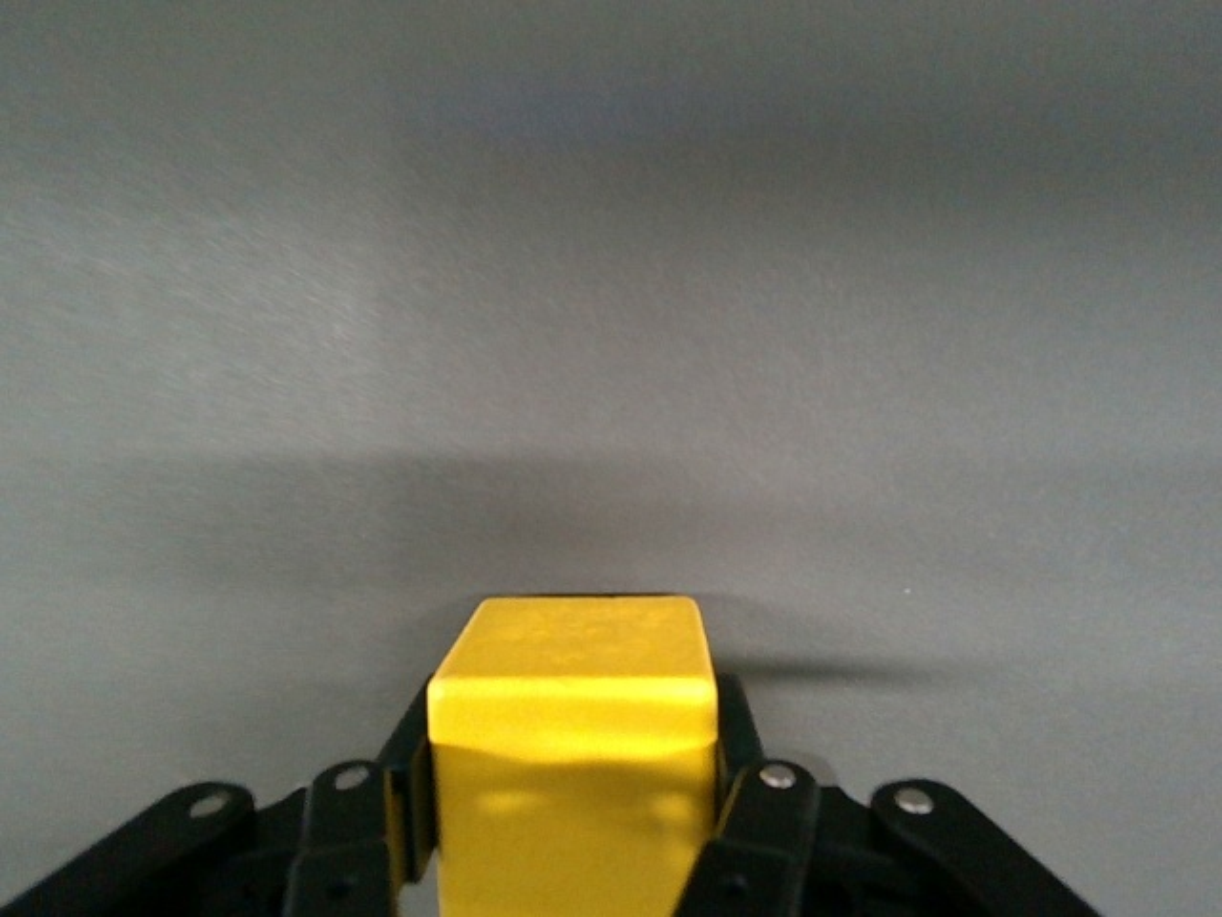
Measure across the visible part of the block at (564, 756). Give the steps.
Real span ≈ 5.0 cm
Opposite edges: (432, 756), (718, 756)
Span in the image = 718 - 432 = 286 px
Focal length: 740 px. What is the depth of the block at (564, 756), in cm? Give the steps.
Depth = focal length × real span / span in the image = 740 × 5.0 / 286 = 12.9 cm
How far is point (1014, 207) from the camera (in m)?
0.17
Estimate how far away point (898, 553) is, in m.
0.18
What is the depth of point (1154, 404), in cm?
17.1
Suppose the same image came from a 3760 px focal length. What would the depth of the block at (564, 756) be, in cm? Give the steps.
Depth = focal length × real span / span in the image = 3760 × 5.0 / 286 = 65.7 cm
